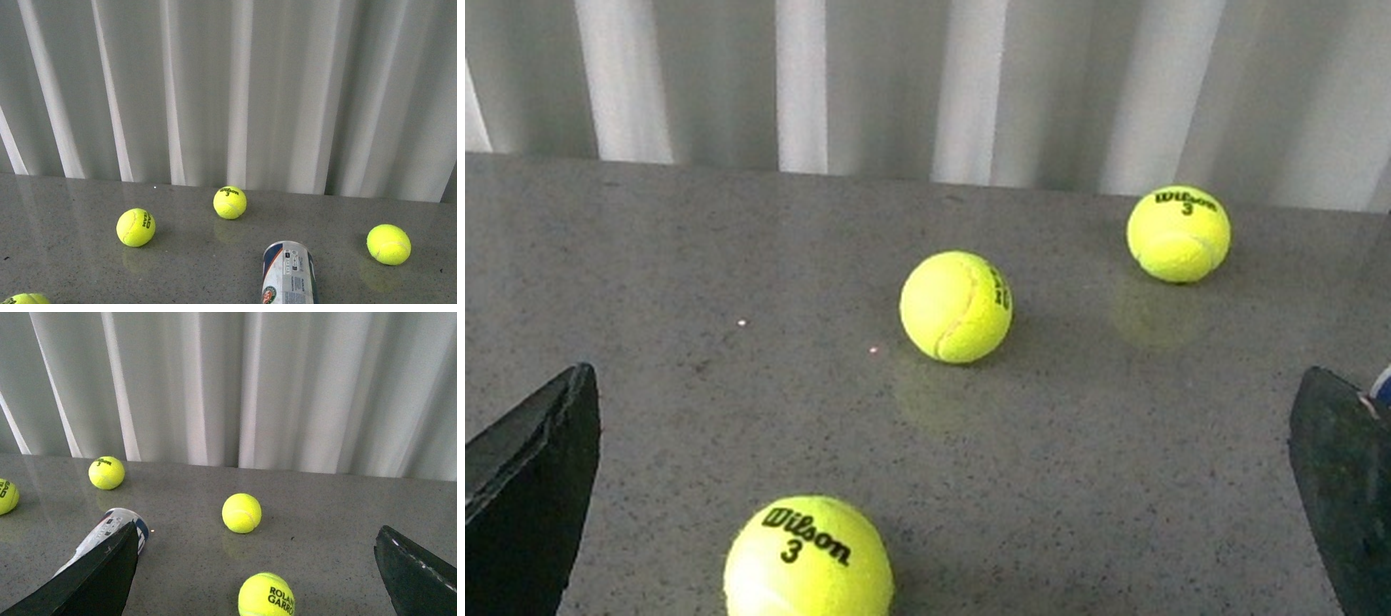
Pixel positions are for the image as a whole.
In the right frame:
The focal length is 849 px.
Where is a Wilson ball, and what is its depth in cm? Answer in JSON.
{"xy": [809, 581], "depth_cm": 31.9}
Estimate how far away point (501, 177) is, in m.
0.69
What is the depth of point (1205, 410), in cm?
49.1
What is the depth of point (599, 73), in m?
0.70
